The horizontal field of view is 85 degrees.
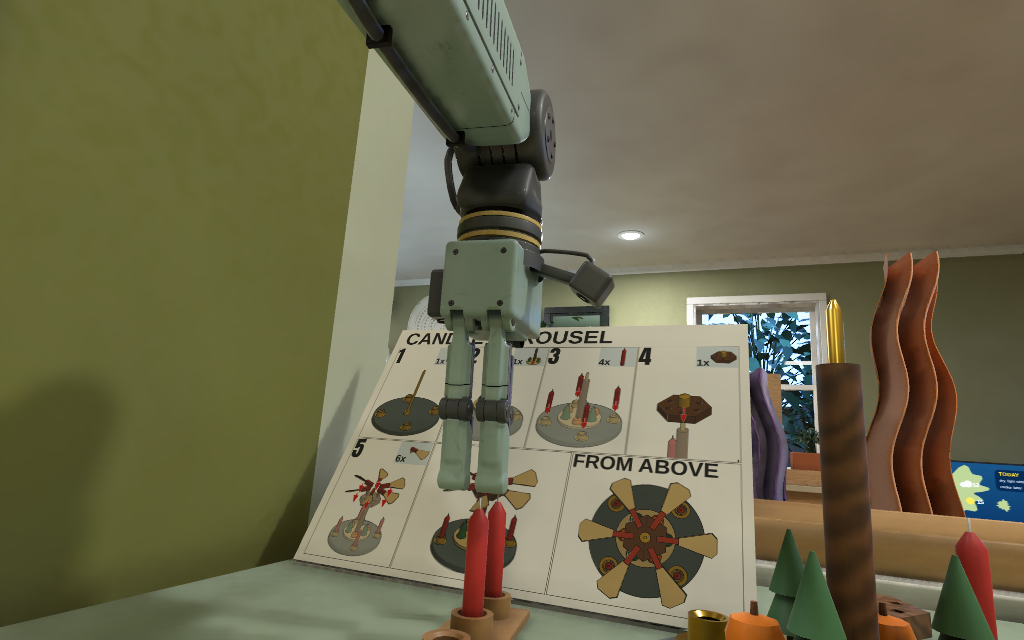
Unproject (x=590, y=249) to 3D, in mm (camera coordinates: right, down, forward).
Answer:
(647, -581, 4640)

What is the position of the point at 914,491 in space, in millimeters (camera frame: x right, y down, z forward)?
(642, 274, 898)

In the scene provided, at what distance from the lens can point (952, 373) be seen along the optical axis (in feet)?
13.158

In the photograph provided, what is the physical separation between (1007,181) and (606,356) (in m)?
3.744

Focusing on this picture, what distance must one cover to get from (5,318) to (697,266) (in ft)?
15.939

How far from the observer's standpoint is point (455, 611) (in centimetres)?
37.3

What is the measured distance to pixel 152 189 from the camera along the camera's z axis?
1.604ft

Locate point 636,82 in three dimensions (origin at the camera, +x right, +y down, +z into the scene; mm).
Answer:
(547, -1043, 2474)

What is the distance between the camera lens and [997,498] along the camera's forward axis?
11.756 ft

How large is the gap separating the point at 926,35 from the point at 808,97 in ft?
1.540

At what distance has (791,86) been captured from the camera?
2.436 metres

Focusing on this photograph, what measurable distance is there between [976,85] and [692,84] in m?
1.161

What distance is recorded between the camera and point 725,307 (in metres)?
4.756

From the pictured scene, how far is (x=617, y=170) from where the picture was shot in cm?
327.7

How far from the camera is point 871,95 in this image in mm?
2464

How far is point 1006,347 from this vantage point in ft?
12.883

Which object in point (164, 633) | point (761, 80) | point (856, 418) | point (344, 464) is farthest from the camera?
point (761, 80)

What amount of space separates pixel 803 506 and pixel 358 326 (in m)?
0.710

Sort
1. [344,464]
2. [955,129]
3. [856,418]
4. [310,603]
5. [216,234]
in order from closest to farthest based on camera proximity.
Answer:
[856,418] < [310,603] < [216,234] < [344,464] < [955,129]

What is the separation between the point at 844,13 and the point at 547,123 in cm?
219.9

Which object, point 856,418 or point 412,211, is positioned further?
point 412,211

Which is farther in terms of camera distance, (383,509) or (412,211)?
(412,211)

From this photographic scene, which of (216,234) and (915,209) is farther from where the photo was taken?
(915,209)
